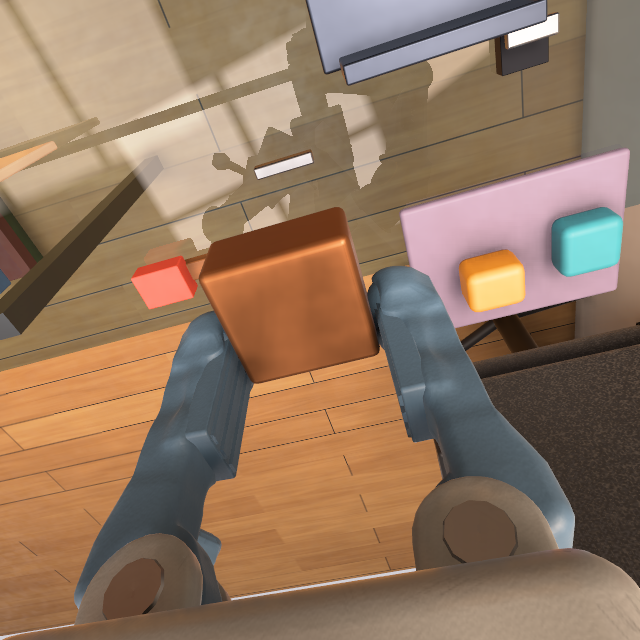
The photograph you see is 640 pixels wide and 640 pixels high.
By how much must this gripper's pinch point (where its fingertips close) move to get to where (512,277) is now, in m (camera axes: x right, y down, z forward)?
(0.200, -0.045, 0.346)

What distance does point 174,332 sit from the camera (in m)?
1.500

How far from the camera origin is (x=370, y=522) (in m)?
2.156

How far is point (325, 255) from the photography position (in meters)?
0.095

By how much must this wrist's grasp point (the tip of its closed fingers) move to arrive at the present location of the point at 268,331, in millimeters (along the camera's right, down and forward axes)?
(-9, 1, -17)

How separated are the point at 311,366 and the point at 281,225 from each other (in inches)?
1.37

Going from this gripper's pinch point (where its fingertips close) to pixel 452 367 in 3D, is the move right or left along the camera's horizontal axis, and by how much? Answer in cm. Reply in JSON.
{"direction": "right", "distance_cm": 2.8}

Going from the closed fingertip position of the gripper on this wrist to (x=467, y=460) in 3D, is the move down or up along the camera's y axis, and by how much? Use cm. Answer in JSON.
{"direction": "down", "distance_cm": 2.0}

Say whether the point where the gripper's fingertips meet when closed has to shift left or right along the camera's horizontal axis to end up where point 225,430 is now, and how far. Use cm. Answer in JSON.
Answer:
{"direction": "left", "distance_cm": 1.8}

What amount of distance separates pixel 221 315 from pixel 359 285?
1.25 inches

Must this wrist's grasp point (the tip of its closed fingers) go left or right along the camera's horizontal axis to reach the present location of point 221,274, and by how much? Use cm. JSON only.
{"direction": "left", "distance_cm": 1.8}

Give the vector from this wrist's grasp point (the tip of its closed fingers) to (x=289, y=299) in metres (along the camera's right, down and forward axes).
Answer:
(-0.004, -0.006, -0.022)

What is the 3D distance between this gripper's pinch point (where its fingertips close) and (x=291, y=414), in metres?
1.649

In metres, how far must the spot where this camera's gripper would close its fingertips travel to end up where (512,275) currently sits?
0.401

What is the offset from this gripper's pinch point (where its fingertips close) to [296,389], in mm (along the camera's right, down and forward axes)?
(-82, 250, 1534)

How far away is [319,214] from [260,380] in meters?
0.043

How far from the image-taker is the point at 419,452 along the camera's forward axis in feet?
6.142

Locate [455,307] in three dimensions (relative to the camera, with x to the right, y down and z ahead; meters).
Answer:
(0.162, -0.015, 0.547)

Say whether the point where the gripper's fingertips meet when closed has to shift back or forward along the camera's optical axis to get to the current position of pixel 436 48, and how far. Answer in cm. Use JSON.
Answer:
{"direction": "forward", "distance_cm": 21.5}

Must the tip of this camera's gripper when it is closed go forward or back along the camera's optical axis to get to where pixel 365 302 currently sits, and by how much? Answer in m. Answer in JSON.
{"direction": "back", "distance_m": 0.020}
